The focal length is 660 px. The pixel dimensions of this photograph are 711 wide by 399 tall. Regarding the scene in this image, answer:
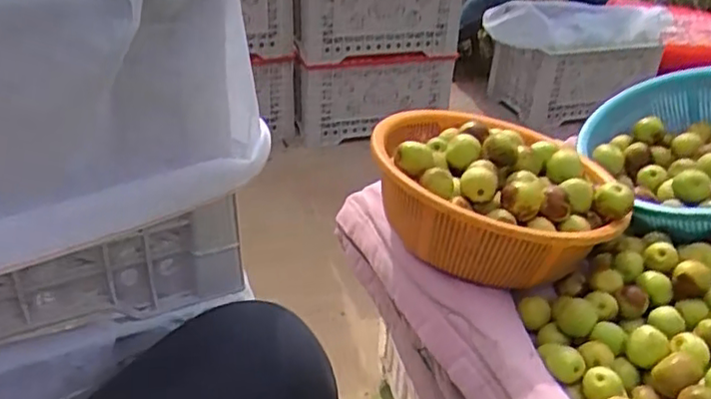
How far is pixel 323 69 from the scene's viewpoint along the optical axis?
1557mm

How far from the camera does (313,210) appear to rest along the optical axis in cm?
141.2

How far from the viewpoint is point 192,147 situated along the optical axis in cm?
40.5

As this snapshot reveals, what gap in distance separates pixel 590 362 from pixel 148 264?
36.8cm

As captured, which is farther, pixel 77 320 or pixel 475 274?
pixel 475 274

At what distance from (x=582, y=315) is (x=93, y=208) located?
0.430 m

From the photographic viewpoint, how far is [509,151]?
630 millimetres

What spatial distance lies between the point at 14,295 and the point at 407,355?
0.416 meters

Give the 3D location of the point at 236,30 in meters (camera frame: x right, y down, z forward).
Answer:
(-0.073, -0.104, 0.403)

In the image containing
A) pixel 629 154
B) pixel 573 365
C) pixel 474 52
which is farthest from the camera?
pixel 474 52

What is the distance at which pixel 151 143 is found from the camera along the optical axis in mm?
392

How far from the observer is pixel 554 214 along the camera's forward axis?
60.9 centimetres

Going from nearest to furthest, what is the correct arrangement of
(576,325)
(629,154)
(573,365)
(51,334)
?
1. (51,334)
2. (573,365)
3. (576,325)
4. (629,154)

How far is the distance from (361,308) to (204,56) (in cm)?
86.8

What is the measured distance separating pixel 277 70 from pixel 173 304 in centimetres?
113.4

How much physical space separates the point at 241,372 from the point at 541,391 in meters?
0.257

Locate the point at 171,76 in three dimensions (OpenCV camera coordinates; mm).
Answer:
(-106, -71, 379)

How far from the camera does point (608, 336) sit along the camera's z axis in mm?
583

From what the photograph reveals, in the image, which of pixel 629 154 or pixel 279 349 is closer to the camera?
pixel 279 349

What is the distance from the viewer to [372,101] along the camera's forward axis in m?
1.691

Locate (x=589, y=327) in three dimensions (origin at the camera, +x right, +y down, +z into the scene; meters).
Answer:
(0.211, 0.115, 0.591)

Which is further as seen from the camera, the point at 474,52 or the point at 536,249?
the point at 474,52

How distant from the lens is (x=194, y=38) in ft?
1.260
